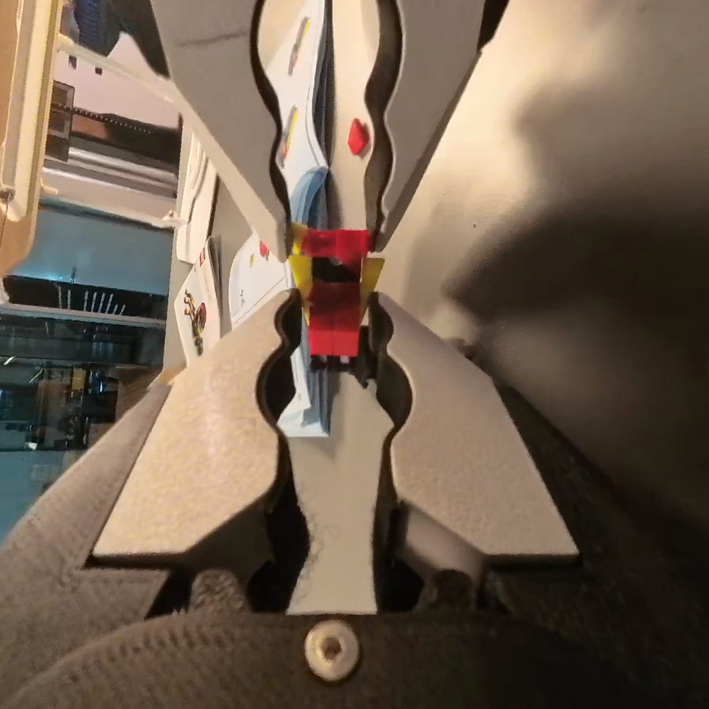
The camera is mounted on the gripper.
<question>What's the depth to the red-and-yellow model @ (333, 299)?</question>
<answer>5.6 inches</answer>
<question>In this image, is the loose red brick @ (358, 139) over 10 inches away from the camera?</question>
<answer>No</answer>
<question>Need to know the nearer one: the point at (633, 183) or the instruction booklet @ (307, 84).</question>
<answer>The point at (633, 183)</answer>
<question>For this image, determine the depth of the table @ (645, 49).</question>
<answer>4.1 inches</answer>
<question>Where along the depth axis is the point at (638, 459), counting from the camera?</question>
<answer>3.9 inches</answer>
